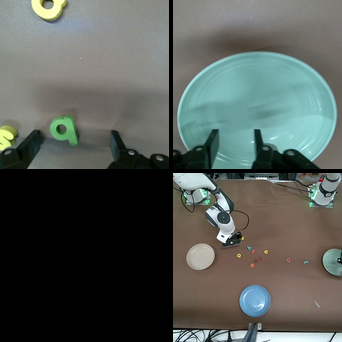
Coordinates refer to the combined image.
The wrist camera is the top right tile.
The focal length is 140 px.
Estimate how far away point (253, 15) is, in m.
0.147
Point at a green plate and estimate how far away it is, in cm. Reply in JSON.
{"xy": [258, 89], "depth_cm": 17.6}
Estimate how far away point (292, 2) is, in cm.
14.2
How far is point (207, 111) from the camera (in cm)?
18.5
